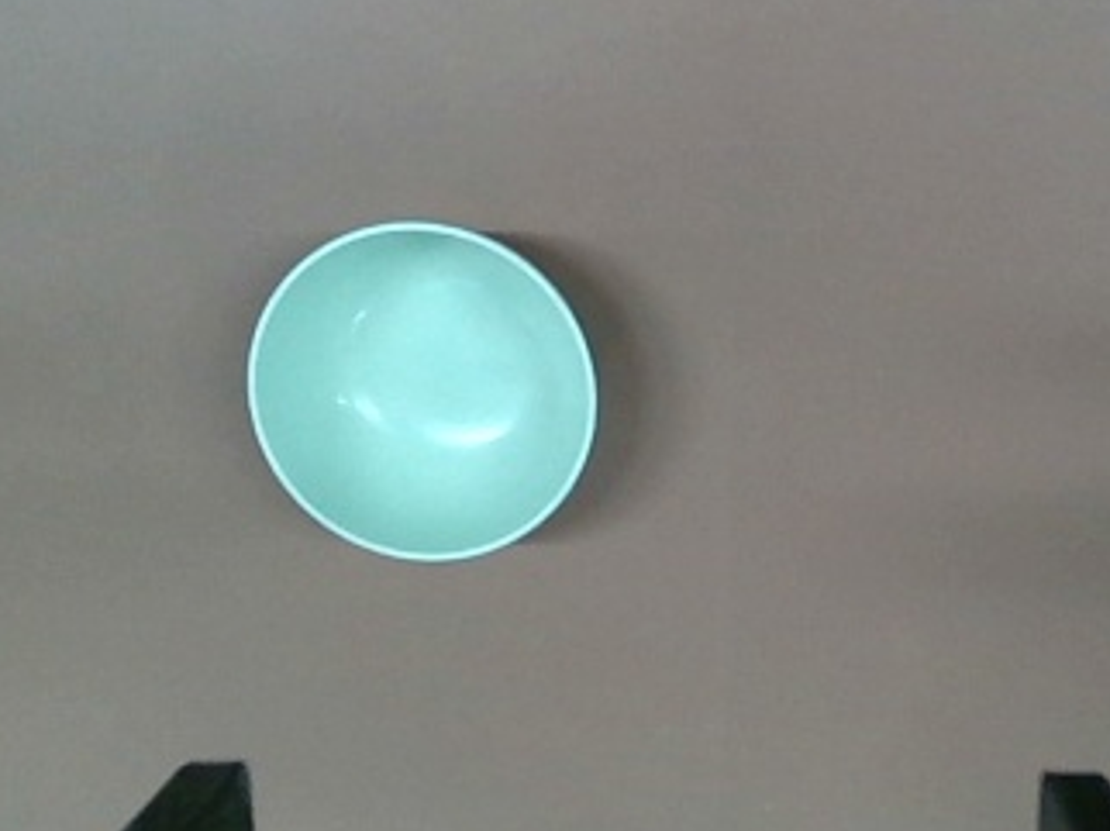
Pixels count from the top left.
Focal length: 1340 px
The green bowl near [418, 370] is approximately 135 millimetres in width.
